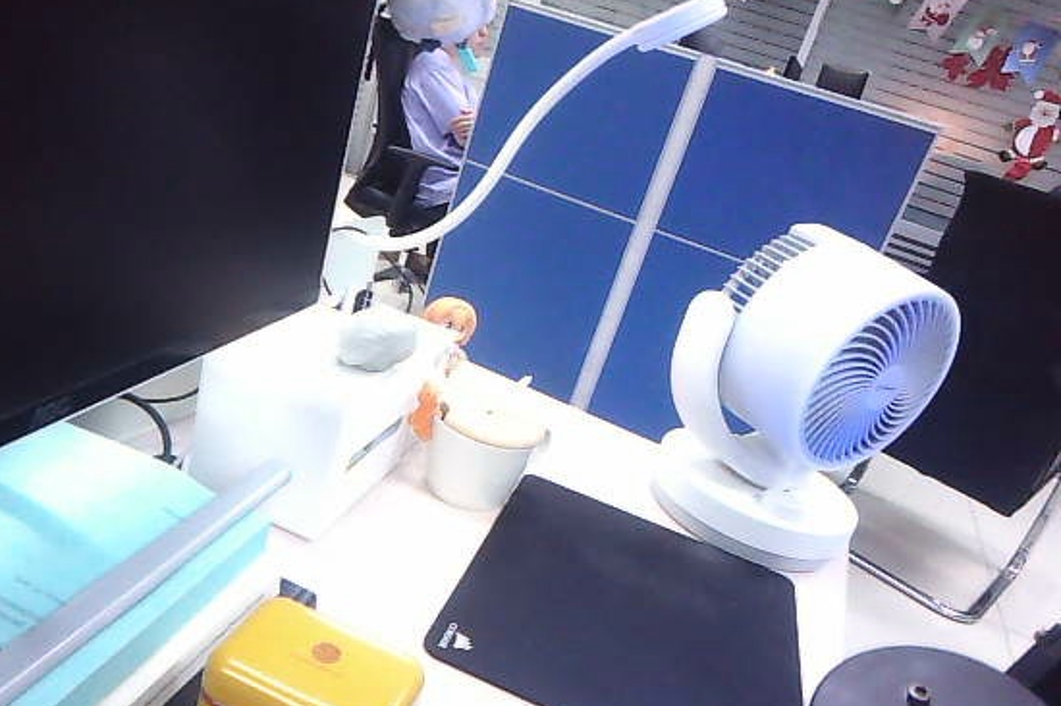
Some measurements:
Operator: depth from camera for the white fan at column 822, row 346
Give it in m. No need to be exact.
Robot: 0.74 metres
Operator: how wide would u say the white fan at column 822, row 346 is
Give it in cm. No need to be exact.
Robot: 22 centimetres
